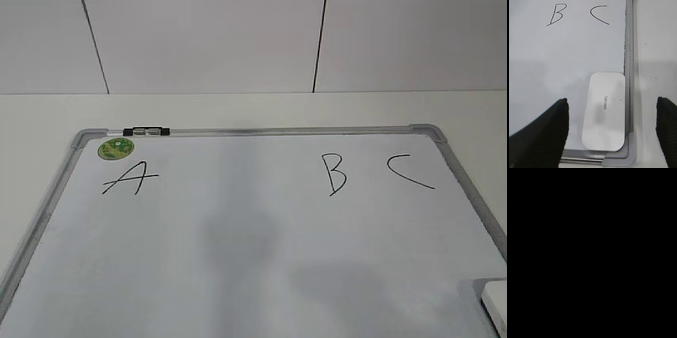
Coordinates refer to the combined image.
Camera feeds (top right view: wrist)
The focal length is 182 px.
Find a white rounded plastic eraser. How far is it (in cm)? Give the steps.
Position in the image: (604, 111)
Edge pixels: (602, 151), (605, 72)
Span in pixels = sqrt((605 - 602)^2 + (151 - 72)^2) = 79 px
Actual span: about 13.3 cm
Distance from the camera = focal length * actual span / span in pixels = 182 * 13.3 / 79 = 30.6 cm
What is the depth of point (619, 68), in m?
0.365
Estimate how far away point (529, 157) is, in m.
0.068
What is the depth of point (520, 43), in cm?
41.2
